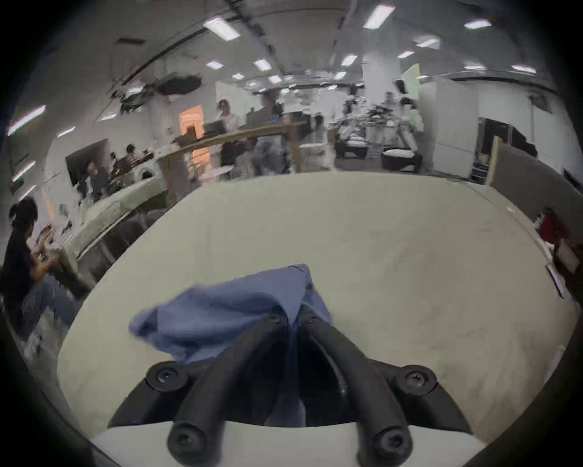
quick q: the spot at (184, 162) under 90 centimetres from the cam?
No
The spot at (369, 191) vs the spot at (305, 215): is the first one nearer the camera?
No
Next: the spot at (377, 167) or the spot at (337, 205), which is closer to the camera?
The spot at (337, 205)
Answer this for the image: the spot at (420, 130) closer to the camera than the spot at (344, 244)?
No
